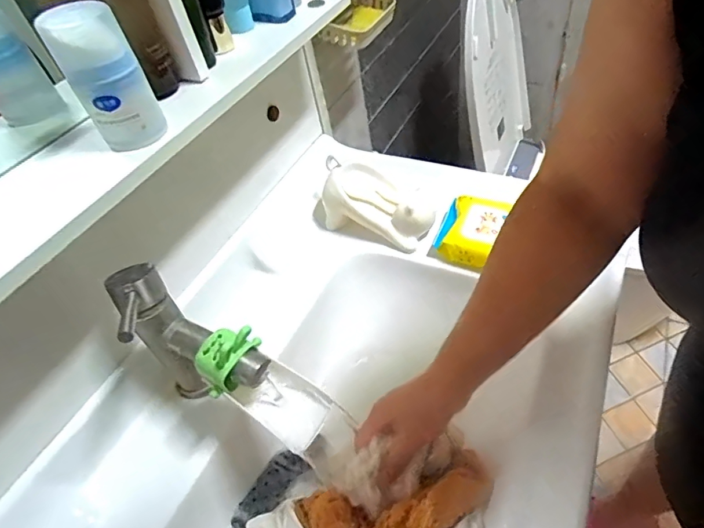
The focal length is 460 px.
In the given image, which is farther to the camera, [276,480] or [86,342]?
[276,480]

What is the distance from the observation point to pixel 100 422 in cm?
48.5

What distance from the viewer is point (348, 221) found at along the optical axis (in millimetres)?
667

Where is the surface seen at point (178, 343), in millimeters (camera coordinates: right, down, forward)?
(-153, 71, 436)

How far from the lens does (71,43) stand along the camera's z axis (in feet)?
1.031

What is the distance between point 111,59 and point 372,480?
1.312 feet

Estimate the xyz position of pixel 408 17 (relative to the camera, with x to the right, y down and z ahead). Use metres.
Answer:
(0.119, -0.512, 0.944)

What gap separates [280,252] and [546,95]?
103.1 centimetres

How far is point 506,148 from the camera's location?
1243 millimetres

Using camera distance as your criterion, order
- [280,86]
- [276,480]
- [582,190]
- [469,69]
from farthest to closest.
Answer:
[469,69] > [280,86] > [276,480] > [582,190]

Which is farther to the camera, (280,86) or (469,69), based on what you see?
(469,69)

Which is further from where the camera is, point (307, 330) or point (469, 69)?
point (469, 69)

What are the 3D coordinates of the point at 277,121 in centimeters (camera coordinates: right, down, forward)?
(-9.7, -19.1, 62.8)

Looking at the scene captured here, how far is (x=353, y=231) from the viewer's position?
66.6 cm

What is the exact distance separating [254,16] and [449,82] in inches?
36.45

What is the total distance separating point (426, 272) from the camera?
651 millimetres

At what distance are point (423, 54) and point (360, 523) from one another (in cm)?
99.0

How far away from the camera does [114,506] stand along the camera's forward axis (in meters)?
0.467

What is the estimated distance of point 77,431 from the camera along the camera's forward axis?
1.544ft

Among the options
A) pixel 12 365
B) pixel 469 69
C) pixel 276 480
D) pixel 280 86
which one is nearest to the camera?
pixel 12 365

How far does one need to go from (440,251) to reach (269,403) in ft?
0.946

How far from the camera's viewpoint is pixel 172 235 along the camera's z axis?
1.704 ft

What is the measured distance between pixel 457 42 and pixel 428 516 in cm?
118.9
